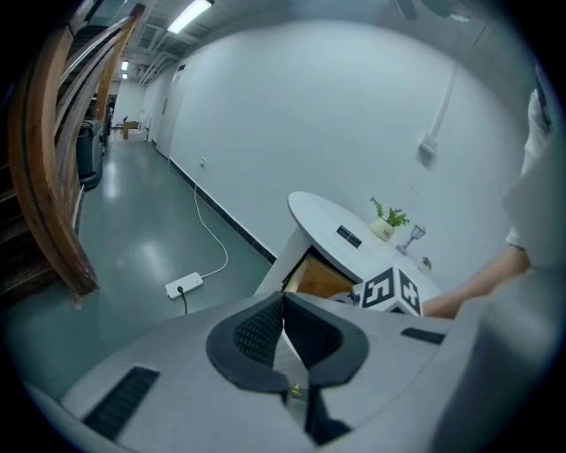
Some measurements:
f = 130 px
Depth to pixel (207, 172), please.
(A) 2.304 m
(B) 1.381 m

B

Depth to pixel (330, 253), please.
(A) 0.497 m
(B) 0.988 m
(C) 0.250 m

C

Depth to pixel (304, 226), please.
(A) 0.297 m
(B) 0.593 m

A

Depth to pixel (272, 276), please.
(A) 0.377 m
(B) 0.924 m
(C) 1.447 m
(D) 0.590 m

D

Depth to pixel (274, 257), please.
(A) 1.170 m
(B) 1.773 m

A

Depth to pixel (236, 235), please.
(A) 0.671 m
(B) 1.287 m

B

